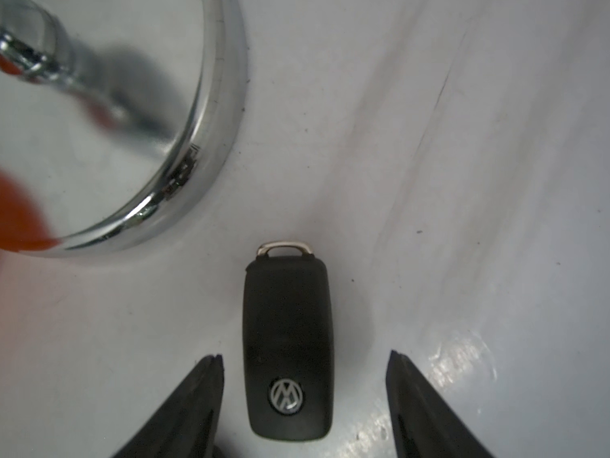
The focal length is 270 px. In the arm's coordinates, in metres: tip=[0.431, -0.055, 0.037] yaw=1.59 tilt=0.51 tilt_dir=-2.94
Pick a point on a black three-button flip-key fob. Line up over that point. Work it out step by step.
Black three-button flip-key fob: pixel (287, 305)
Spot straight below the gripper: (306, 369)
Error right in the image ~ -0.008 m
Error up in the image ~ 0.020 m
Image right, in the arm's axes = (cos(yaw), sin(yaw)) = (cos(1.59), sin(1.59)) = (-0.019, 1.000)
Image up, in the arm's axes = (-sin(yaw), cos(yaw)) = (-1.000, -0.019)
Move = error right * image right + error up * image up = -0.008 * (-0.019, 1.000) + 0.020 * (-1.000, -0.019) = (-0.020, -0.008) m
Goal = tip + move = (0.431, -0.055) + (-0.020, -0.008) = (0.411, -0.063) m
Distance to move = sqrt((-0.020)**2 + (-0.008)**2) = 0.022 m
Lined up to begin with (within 0.02 m)? 0.022 >= 0.02, so no
